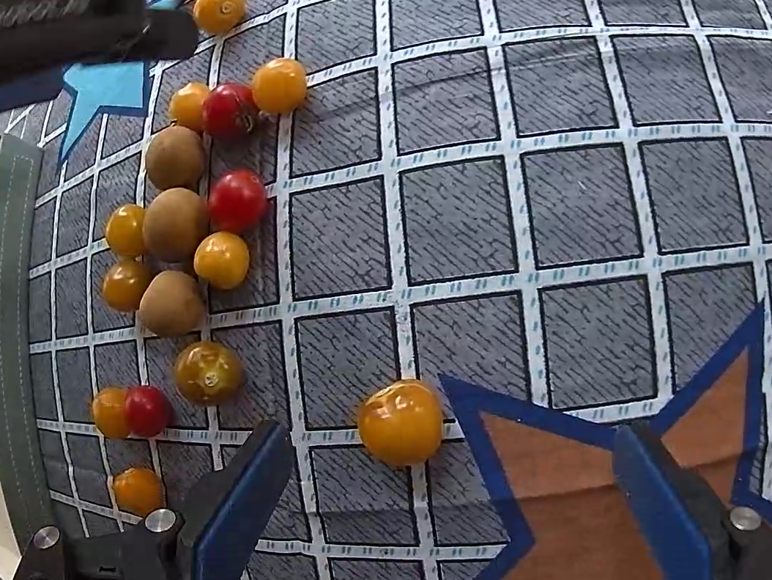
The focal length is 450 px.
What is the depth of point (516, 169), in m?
0.137
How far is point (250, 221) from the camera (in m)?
0.141
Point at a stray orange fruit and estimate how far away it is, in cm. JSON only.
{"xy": [219, 8], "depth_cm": 14.5}
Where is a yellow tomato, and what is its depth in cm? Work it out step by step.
Location: (398, 421)
Edge pixels: (364, 445), (440, 405)
Size in the image = sqrt((440 - 364)**2 + (445 - 405)**2) = 86 px
Physical size ~ 2.5 cm
Distance from the camera = focal length * physical size / size in the image = 450 * 2.5 / 86 = 13.1 cm
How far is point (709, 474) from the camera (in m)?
0.122
